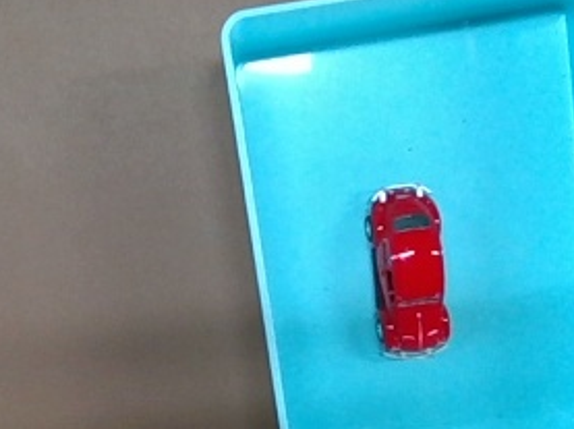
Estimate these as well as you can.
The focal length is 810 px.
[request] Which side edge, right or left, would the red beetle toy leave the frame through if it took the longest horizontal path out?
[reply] left
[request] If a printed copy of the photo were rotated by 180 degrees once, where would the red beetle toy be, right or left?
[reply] left
